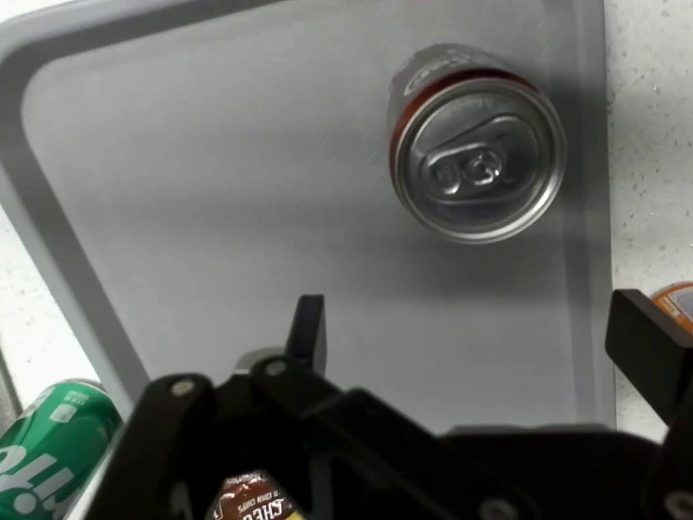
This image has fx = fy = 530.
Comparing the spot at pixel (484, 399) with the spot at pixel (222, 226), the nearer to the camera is the spot at pixel (222, 226).
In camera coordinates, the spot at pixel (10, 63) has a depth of 251 millimetres.
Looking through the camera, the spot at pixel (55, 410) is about 324 millimetres away.
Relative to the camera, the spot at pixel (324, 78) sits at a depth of 256 millimetres.
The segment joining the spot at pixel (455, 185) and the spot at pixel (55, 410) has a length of 284 millimetres.
